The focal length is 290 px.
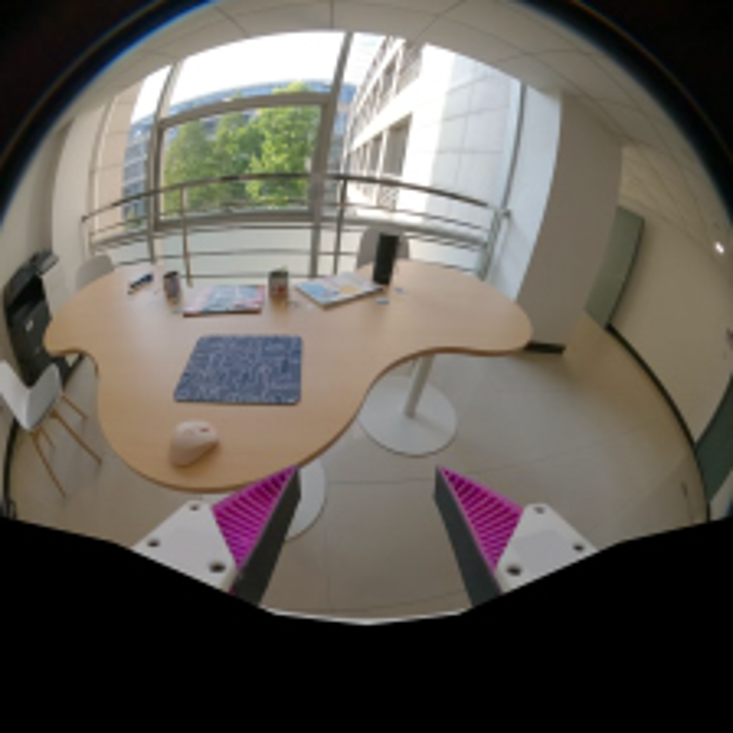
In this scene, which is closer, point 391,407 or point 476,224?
point 391,407

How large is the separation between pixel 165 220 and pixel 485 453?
10.037 ft

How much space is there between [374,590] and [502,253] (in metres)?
2.591

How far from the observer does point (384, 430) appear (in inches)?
59.33

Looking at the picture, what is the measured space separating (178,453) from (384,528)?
95.7cm

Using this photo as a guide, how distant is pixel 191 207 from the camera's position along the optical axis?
5.852 feet

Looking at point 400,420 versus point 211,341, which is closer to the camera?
point 211,341

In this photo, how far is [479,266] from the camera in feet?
7.985

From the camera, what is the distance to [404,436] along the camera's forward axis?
1490mm

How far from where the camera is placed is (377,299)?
3.377 feet

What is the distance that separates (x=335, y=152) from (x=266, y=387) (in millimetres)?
2043

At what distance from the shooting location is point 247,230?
6.574 feet

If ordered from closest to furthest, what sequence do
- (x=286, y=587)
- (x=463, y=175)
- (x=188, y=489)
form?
(x=188, y=489), (x=286, y=587), (x=463, y=175)

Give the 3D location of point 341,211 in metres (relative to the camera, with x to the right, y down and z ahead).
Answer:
(-0.192, -1.183, 1.966)

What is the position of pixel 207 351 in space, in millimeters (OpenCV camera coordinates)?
(-419, -36, 671)

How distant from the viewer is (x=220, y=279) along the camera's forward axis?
2200mm

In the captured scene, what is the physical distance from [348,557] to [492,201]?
2.934 metres

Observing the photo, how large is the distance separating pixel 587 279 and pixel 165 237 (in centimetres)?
388.3

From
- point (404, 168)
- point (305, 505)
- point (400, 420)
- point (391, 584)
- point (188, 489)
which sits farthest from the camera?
point (404, 168)

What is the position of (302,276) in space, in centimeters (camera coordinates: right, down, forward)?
(-54.8, -76.0, 232.5)

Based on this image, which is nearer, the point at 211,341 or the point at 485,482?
the point at 211,341

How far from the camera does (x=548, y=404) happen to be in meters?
1.871

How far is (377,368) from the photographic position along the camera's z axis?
71.8 centimetres
